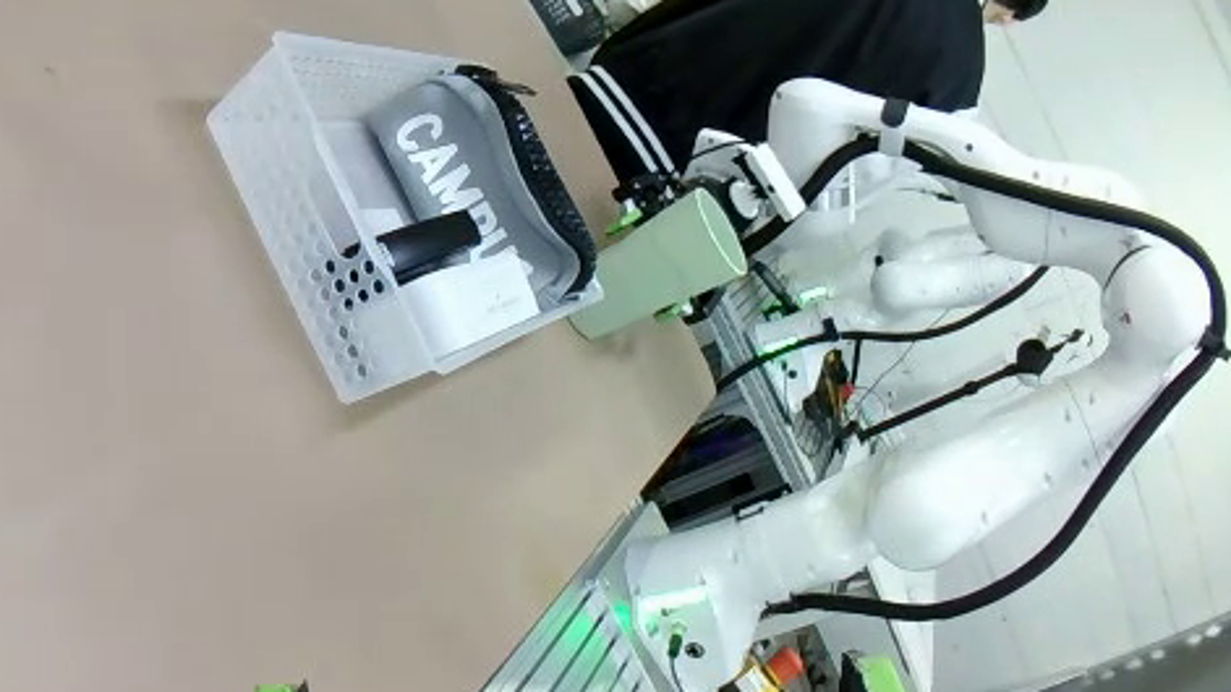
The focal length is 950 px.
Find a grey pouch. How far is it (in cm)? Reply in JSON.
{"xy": [461, 142], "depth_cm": 68.6}
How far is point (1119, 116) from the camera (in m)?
2.377
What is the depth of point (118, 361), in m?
0.416
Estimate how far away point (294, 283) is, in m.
0.532
